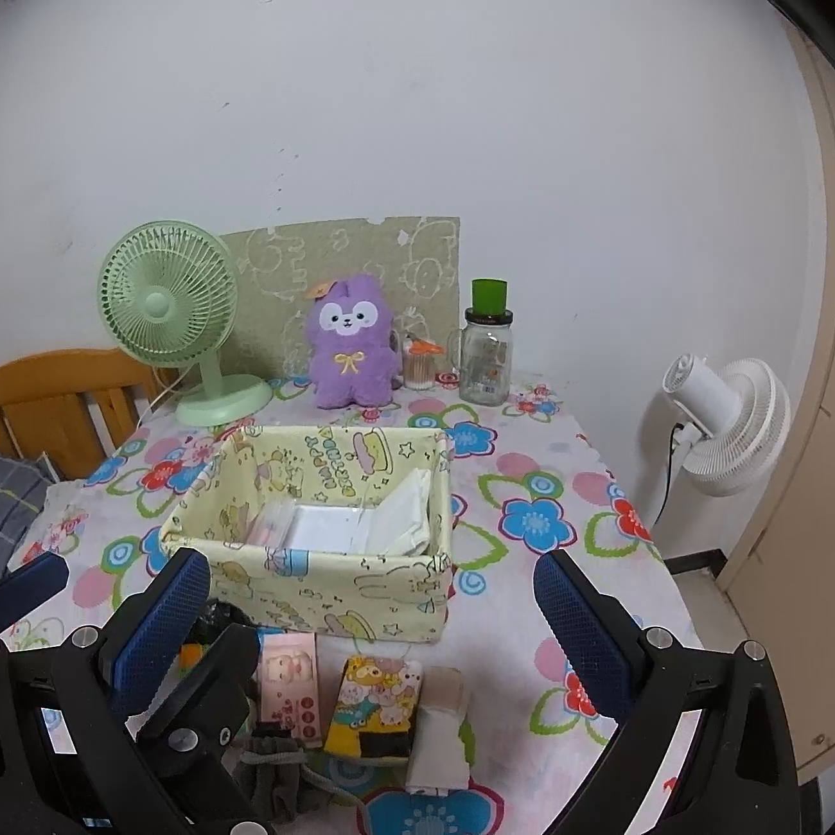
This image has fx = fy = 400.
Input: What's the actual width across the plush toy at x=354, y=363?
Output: Approximately 12.1 cm.
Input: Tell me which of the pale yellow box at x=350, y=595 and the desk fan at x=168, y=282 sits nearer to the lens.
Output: The pale yellow box.
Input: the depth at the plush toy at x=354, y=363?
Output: Approximately 58.6 cm.
